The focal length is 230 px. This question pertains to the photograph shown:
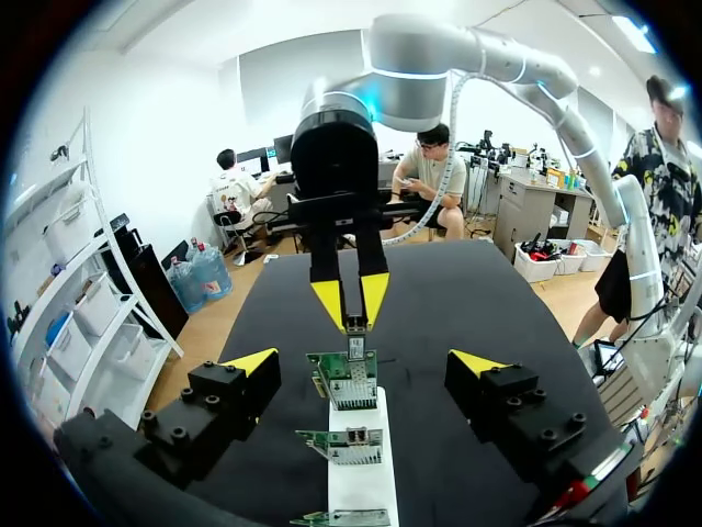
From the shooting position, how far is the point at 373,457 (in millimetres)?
178

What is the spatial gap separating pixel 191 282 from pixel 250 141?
2089 mm

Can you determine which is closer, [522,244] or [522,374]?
[522,374]

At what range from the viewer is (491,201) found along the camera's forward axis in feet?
7.540

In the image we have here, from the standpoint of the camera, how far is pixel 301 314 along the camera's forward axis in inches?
18.16

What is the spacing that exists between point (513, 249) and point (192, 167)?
3.341 metres

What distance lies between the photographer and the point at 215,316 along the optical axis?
1.554 m

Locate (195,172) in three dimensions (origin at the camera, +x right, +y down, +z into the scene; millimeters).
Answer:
(-1871, -1079, 1946)

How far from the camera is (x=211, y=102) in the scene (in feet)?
6.254

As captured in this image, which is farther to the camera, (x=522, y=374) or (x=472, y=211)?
(x=472, y=211)

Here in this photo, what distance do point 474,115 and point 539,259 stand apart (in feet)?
6.525

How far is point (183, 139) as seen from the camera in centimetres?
163.2

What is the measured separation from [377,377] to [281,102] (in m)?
3.166

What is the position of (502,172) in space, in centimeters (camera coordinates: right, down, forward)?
(124.9, -84.5, 163.6)

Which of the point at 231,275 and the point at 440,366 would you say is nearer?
the point at 440,366

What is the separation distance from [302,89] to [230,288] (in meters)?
2.473

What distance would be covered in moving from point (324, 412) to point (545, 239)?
222.4cm

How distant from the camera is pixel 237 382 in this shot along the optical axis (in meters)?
0.063

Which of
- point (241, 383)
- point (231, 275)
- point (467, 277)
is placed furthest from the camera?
point (231, 275)

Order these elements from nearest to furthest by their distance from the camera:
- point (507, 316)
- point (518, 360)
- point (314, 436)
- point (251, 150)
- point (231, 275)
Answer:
point (314, 436), point (518, 360), point (507, 316), point (231, 275), point (251, 150)

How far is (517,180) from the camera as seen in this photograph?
1.453 metres

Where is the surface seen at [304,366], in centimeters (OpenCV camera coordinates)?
(-9.6, 16.3, 35.5)

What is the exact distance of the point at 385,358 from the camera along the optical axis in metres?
0.359
